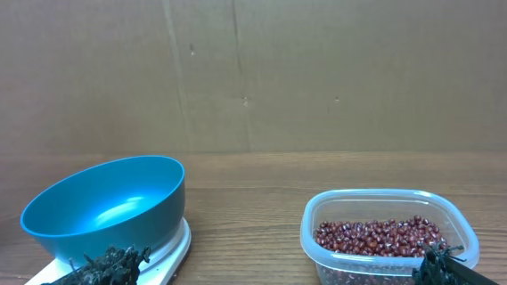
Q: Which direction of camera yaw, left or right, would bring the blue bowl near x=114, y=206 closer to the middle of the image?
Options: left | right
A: left
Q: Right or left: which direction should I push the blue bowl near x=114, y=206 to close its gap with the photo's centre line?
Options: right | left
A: right
